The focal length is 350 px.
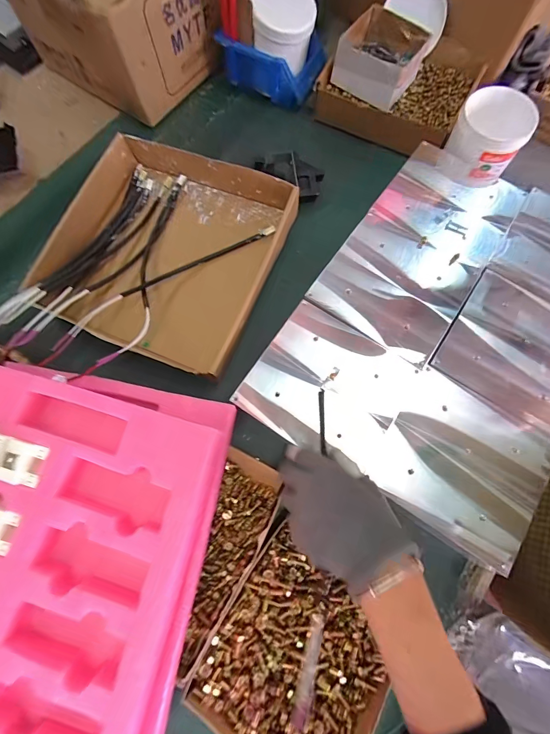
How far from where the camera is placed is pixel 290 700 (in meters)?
0.327

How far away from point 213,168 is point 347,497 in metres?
0.444

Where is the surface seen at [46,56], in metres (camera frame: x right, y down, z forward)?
(-0.395, -0.536, 0.598)

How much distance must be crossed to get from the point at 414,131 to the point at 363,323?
33.7 centimetres

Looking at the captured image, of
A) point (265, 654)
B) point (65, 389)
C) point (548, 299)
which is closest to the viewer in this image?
point (65, 389)

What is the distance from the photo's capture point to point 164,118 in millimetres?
567

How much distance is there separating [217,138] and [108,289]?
31.0 centimetres

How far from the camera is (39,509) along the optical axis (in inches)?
10.82

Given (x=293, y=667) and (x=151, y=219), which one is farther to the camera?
(x=151, y=219)

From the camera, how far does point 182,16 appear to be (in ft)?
1.629

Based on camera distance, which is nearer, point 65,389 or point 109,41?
point 65,389

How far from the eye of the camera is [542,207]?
442 mm

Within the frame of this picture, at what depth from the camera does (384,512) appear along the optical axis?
29.4cm

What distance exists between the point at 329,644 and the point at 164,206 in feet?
1.825

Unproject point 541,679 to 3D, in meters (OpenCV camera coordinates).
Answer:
(0.277, 0.323, 0.359)

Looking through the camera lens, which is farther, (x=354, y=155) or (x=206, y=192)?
(x=354, y=155)

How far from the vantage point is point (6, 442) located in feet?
0.932

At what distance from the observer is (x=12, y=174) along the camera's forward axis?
546 millimetres

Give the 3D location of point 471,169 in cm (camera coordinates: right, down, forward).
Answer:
(27.1, -27.2, 47.9)

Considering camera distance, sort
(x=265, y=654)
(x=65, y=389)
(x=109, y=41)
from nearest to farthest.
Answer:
(x=65, y=389)
(x=265, y=654)
(x=109, y=41)

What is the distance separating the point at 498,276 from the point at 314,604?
1.386 ft

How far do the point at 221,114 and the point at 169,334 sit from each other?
401mm

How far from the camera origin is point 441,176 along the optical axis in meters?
0.483
